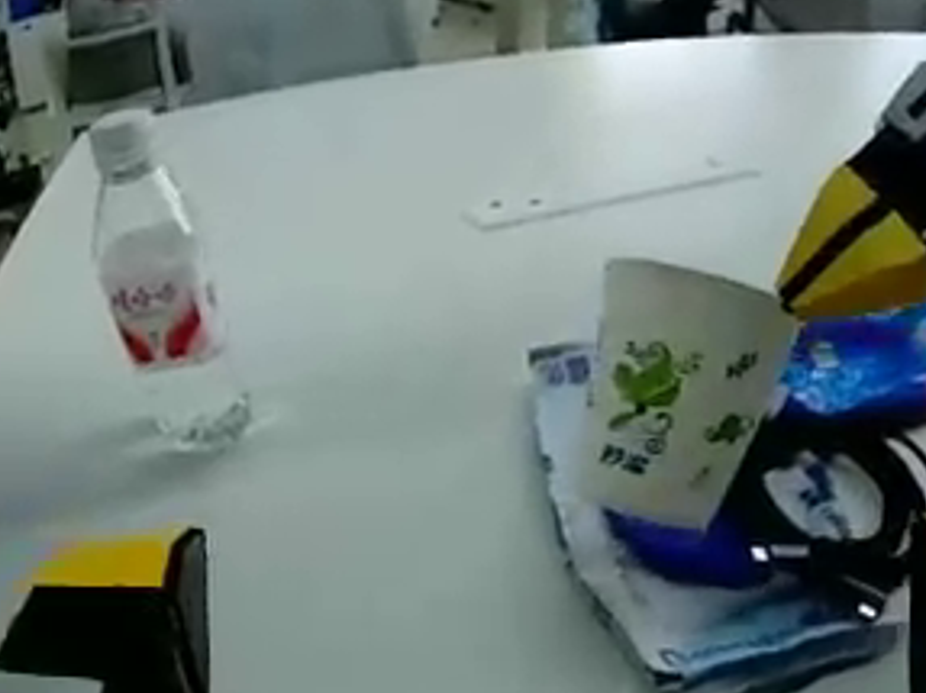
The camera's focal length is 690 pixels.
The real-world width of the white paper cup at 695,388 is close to 61 millimeters.
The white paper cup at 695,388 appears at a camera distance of 214 millimeters.
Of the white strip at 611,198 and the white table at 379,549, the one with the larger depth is the white strip.
